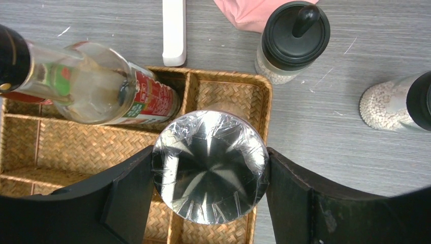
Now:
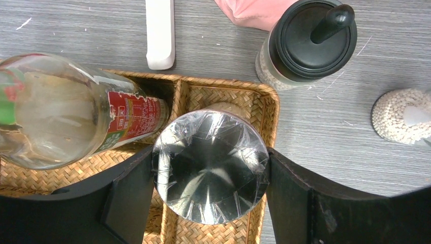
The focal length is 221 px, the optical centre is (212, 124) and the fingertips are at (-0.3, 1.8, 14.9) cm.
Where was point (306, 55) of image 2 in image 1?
[290, 47]
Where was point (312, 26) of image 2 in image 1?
[293, 24]
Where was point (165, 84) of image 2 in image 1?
[178, 79]
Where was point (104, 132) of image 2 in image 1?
[131, 100]
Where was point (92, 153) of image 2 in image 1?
[122, 117]
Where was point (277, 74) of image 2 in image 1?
[270, 66]
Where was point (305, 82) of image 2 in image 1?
[293, 70]
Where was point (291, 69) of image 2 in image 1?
[279, 60]
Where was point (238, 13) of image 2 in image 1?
[239, 19]
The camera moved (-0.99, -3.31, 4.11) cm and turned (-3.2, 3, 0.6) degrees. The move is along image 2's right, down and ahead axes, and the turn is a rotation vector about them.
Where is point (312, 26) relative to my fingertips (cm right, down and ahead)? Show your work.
In image 1: (293, 24)
Lens distortion: small
Corrected for the turn = (293, 24) rotated by (3.2, -3, -0.6) degrees = (281, 10)
Shift in x = 281 - 312 = -31 px
Pixels from centre = 281 - 212 = 69 px
Depth = (focal length * move right - pixels from centre * move ahead) / shift = (221 * (-0.99) - 69 * 4.11) / (-31) = (-218.79 - 283.59) / (-31) = -502.38 / (-31) = 16.2 cm
Right of the camera = (x - centre x) * depth / focal length = (312 - 212) * 16.2 / 221 = 7.3 cm
Down from the camera = (y - centre y) * depth / focal length = (26 - 124) * 16.2 / 221 = -7.2 cm
Offset = (right, down, depth) - fingertips = (7.3, -7.2, 16.2) - (-0.3, 1.8, 14.9) = (7.6, -9.0, 1.3) cm
Would closing now pinch that exact spot? no
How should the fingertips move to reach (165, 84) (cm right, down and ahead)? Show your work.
In image 1: (178, 79)
Lens distortion: small
Corrected for the turn = (178, 79) rotated by (3.2, -3, -0.6) degrees = (165, 66)
Shift in y = 66 - 84 = -18 px
Pixels from centre = 66 - 124 = -58 px
Depth = (focal length * move down - pixels from centre * move ahead) / shift = (221 * (-3.31) - (-58) * 4.11) / (-18) = (-731.51 - (-238.38)) / (-18) = -493.13 / (-18) = 27.4 cm
Right of the camera = (x - centre x) * depth / focal length = (165 - 212) * 27.4 / 221 = -5.8 cm
Down from the camera = (y - centre y) * depth / focal length = (84 - 124) * 27.4 / 221 = -5.0 cm
Offset = (right, down, depth) - fingertips = (-5.8, -5.0, 27.4) - (-0.3, 1.8, 14.9) = (-5.5, -6.8, 12.5) cm
Would closing now pinch that exact spot? no
